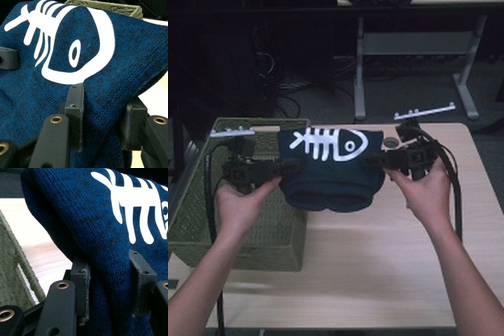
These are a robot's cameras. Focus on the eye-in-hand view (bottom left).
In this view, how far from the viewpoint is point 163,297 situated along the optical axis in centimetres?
5.8

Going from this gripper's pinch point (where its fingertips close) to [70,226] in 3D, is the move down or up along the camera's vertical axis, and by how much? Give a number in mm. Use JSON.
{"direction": "up", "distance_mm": 21}

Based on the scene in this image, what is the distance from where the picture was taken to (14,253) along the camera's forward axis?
213mm

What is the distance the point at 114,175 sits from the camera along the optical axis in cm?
10.8

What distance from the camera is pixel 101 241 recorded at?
7.8 centimetres

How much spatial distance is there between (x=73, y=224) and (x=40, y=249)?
30.6 cm

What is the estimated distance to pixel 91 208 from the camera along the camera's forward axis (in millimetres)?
79

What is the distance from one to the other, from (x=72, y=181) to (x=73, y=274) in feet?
0.15

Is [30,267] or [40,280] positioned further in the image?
[40,280]

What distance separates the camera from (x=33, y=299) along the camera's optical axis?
0.22 metres

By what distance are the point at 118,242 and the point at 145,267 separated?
1.9cm

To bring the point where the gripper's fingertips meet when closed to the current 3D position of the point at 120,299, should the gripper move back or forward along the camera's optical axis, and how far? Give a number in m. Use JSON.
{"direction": "back", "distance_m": 0.031}

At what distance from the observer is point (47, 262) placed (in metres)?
0.35

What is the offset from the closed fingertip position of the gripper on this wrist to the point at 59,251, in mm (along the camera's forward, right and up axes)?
(275, -77, 8)

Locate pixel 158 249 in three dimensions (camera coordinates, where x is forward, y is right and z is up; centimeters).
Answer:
(14.4, 7.3, 0.2)

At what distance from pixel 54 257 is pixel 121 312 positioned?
302 mm

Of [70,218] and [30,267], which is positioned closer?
[70,218]

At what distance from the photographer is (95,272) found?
0.09 m

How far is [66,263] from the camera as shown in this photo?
0.37 metres

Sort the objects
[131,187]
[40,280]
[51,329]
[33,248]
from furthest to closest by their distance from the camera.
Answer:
[33,248] > [40,280] > [131,187] > [51,329]

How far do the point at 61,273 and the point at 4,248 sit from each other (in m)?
0.14

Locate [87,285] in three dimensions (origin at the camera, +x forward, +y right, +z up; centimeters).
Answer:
(7.9, 0.2, -1.8)

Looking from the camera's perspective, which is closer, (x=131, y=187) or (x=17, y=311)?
(x=17, y=311)

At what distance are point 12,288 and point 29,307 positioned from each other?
73 millimetres

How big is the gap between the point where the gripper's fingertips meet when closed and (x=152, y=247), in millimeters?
56

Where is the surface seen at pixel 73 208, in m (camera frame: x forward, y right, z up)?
(0.076, -0.005, 0.022)

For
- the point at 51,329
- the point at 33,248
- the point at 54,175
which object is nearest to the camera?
the point at 51,329
